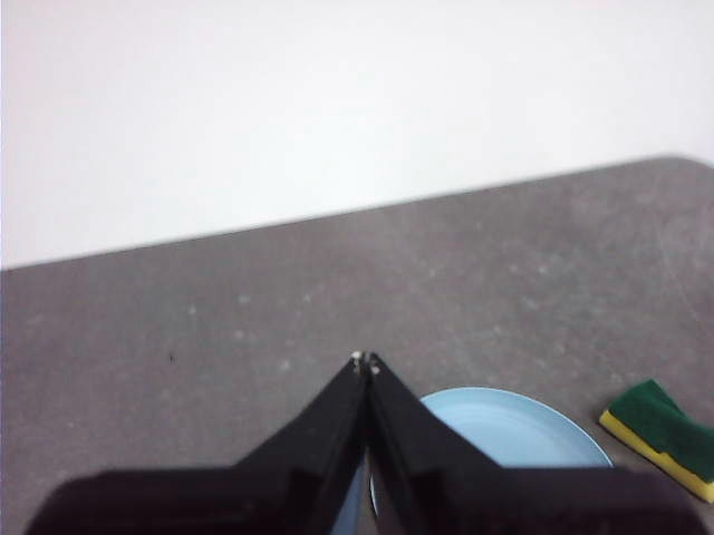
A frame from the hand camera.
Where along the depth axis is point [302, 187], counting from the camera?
82.4 cm
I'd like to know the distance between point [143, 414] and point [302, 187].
44.1 cm
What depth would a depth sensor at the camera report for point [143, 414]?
50.0 cm
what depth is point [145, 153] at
71.8 cm
